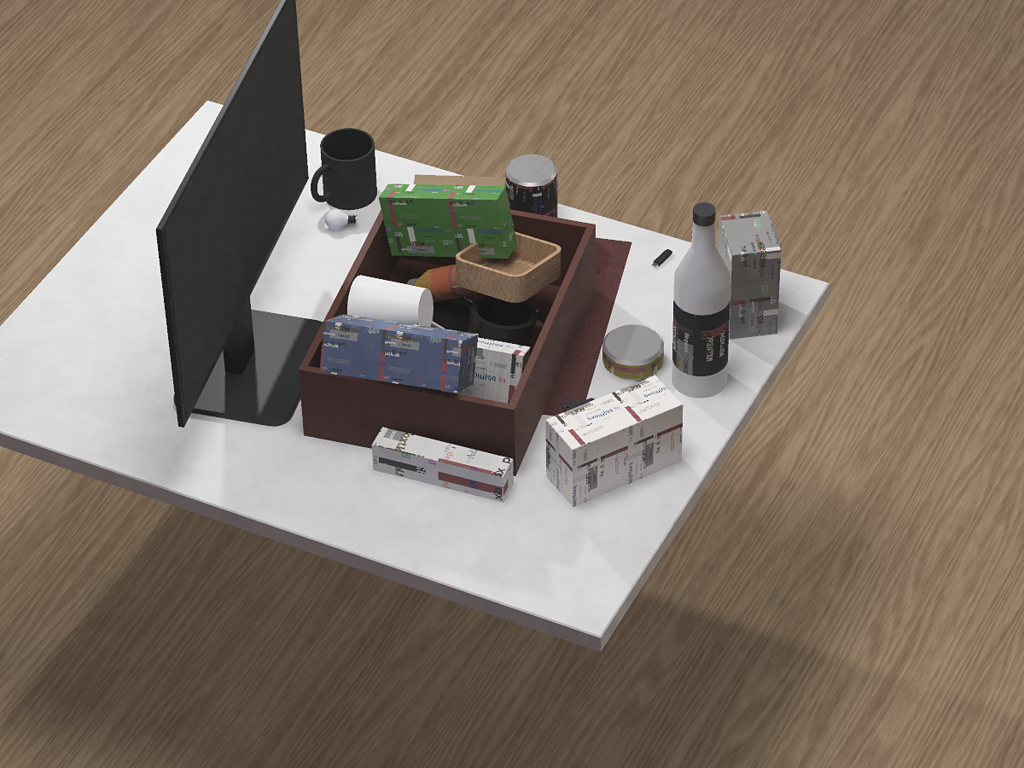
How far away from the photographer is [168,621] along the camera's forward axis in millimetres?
5099

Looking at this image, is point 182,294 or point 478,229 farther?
point 478,229

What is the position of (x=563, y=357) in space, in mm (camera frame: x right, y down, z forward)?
(71, -36, 4570)

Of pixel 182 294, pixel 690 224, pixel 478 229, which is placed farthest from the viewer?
pixel 690 224

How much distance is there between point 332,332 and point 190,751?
83.8 centimetres

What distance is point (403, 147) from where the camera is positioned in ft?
19.61

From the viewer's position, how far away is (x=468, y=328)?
15.002ft

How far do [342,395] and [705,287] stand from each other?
505 millimetres

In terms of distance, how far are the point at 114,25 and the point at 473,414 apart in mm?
2165

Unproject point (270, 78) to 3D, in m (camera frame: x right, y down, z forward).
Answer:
(-0.324, -0.410, 4.424)

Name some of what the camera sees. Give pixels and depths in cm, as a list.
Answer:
- box [398, 352]: 435.7 cm
- mug [346, 170]: 479.0 cm

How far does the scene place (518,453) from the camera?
4.40 meters

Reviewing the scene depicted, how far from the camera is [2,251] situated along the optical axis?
18.951 ft

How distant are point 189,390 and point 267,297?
1.388 feet

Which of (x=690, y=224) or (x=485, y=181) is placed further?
(x=690, y=224)

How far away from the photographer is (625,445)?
4.35 meters

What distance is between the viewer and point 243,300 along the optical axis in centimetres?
447.2

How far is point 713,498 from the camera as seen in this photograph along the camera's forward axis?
17.327 ft
